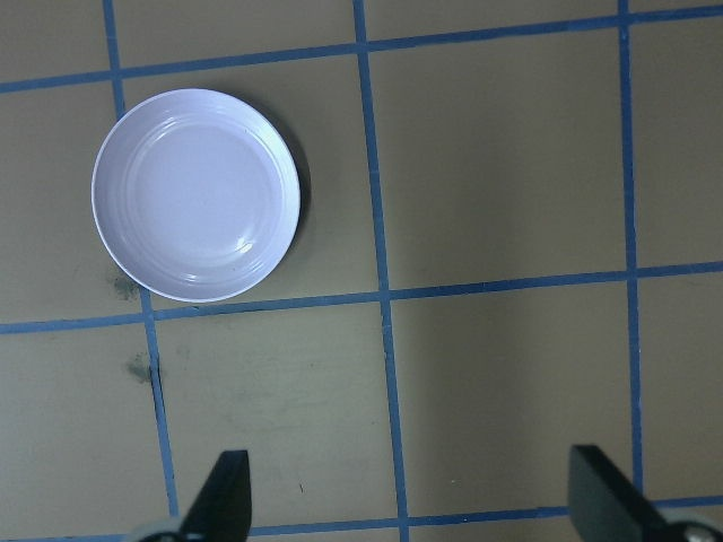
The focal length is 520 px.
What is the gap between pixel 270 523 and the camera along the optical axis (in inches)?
21.51

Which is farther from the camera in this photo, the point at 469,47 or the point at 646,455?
the point at 646,455

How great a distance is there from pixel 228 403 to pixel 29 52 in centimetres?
39.8

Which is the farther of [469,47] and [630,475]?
[630,475]

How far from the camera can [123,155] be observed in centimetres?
49.8

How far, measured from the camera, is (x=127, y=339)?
0.532 m

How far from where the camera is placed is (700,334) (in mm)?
507

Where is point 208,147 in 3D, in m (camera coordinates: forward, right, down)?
(0.505, -0.154, -0.117)

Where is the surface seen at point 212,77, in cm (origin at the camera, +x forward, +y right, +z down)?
(50.2, -14.9, -18.3)

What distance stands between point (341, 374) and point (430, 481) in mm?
144

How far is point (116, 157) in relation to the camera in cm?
49.6

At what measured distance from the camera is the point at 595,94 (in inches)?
19.23

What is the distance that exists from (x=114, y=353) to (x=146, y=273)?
0.098 meters

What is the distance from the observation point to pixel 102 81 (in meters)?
0.506

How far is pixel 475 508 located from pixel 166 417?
331 mm

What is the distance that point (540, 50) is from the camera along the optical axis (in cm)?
48.6

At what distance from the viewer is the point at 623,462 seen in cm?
52.4

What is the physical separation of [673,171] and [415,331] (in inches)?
11.37

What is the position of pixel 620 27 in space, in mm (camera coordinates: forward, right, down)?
(481, 234, -223)

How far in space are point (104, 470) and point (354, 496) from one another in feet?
0.867
